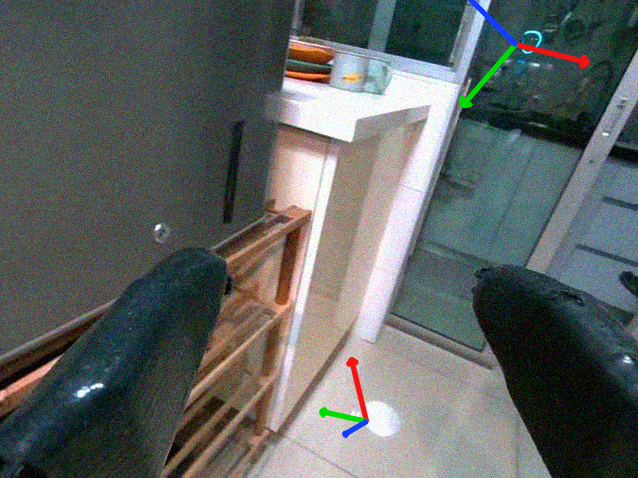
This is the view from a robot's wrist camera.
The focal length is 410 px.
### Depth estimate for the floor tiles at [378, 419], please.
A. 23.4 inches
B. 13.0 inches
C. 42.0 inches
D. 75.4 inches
C. 42.0 inches

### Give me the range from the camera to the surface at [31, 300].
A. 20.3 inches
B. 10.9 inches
B. 10.9 inches

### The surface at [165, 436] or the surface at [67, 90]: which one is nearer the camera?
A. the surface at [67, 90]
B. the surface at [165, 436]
B. the surface at [165, 436]

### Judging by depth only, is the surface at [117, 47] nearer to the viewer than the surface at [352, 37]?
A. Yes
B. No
A. Yes

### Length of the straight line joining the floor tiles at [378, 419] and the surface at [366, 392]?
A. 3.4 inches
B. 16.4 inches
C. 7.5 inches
A. 3.4 inches

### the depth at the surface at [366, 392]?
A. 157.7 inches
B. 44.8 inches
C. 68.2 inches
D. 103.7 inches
B. 44.8 inches

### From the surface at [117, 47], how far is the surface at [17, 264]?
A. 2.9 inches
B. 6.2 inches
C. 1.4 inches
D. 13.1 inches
B. 6.2 inches

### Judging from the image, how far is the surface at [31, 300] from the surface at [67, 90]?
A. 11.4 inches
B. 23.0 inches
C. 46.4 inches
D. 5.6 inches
D. 5.6 inches

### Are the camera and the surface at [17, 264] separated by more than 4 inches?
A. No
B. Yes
B. Yes

